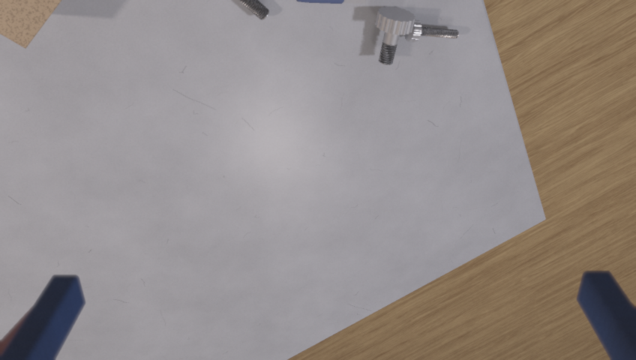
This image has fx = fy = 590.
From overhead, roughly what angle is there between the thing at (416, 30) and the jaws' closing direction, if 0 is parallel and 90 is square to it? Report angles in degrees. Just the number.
13
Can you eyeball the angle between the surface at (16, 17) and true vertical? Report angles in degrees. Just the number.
90
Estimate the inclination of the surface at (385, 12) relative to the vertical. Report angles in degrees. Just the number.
0
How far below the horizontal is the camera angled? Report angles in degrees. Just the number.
48
